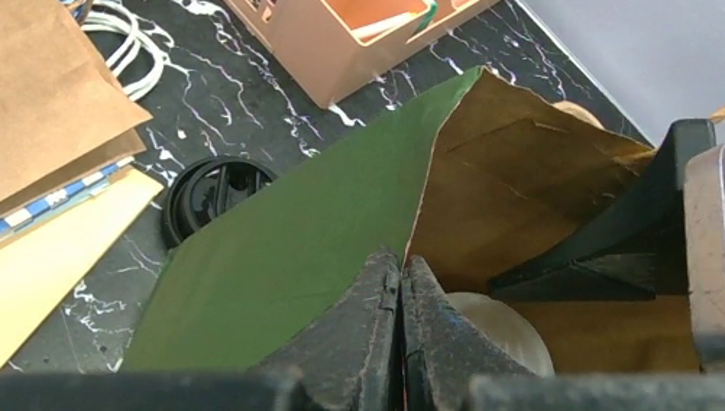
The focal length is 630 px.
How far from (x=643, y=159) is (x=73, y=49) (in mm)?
339

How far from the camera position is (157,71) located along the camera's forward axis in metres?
0.463

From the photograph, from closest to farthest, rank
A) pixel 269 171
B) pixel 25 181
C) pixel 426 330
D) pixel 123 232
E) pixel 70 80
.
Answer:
1. pixel 426 330
2. pixel 25 181
3. pixel 70 80
4. pixel 123 232
5. pixel 269 171

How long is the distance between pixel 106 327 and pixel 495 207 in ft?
0.873

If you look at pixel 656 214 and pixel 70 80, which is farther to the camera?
pixel 70 80

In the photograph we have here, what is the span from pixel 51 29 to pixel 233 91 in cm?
13.7

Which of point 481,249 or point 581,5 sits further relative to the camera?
point 581,5

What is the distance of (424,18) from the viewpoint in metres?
0.527

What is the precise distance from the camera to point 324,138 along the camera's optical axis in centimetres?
51.1

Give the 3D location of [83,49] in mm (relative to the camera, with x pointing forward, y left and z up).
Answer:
(393, 171, 96)

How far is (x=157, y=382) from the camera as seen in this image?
0.113 ft

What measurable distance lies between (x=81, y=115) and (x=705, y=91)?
0.597 m

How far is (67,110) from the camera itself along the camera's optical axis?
0.376m

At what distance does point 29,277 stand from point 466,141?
0.964 ft

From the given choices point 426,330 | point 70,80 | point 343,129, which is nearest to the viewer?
point 426,330

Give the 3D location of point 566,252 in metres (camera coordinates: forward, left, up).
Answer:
(0.211, -0.070, -0.016)

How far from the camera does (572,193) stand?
226mm

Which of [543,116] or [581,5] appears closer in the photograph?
[543,116]

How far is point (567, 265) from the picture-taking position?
0.210 m

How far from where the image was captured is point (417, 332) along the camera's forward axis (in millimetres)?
94

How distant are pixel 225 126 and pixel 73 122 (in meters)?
0.123

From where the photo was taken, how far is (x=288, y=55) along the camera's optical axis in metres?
0.511

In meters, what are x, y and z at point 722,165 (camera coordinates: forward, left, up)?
(0.117, -0.071, 0.008)
